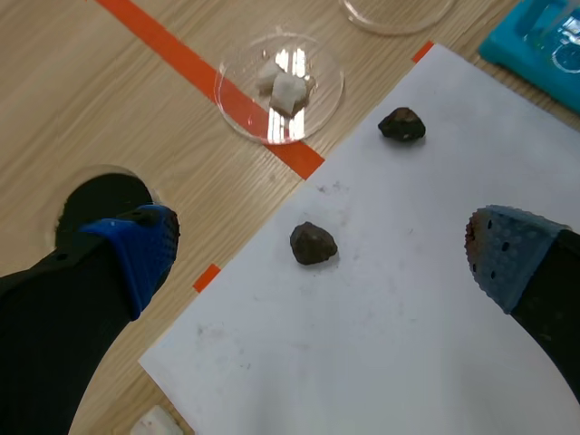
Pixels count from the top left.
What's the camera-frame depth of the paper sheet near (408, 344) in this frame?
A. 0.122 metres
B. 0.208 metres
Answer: B.
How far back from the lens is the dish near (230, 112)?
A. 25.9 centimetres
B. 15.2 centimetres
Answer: A.
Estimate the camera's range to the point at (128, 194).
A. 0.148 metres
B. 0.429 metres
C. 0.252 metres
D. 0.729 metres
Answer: C.
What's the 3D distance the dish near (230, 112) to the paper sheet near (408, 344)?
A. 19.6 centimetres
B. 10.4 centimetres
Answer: A.
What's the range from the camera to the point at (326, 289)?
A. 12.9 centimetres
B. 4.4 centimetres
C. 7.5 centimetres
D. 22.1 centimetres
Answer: D.
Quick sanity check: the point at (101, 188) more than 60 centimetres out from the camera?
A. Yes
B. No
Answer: B.
